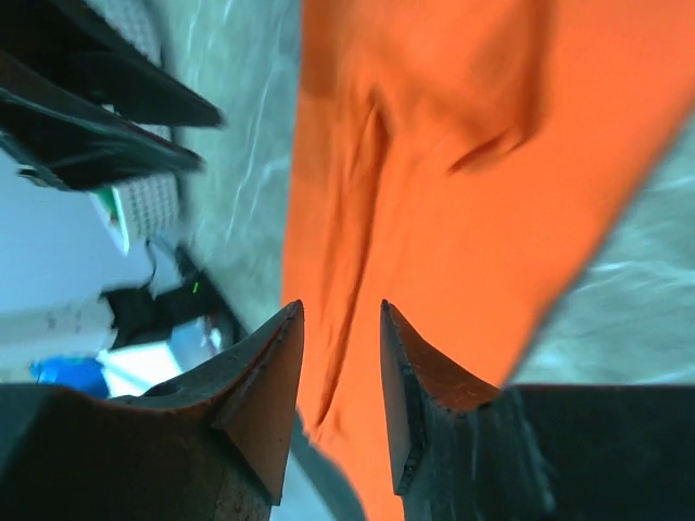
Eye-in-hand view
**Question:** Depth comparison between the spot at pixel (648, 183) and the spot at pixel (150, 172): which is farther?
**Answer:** the spot at pixel (150, 172)

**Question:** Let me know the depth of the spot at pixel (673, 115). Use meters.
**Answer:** 0.140 m

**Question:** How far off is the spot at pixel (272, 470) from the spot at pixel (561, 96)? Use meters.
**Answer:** 0.161 m

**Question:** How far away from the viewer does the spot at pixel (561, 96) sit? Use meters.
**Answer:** 0.161 m

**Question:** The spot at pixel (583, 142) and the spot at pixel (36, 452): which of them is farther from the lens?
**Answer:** the spot at pixel (583, 142)

